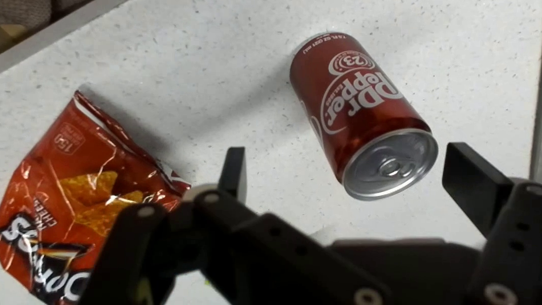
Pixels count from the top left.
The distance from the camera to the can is 18.2 centimetres.
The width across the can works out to 5.2 centimetres.
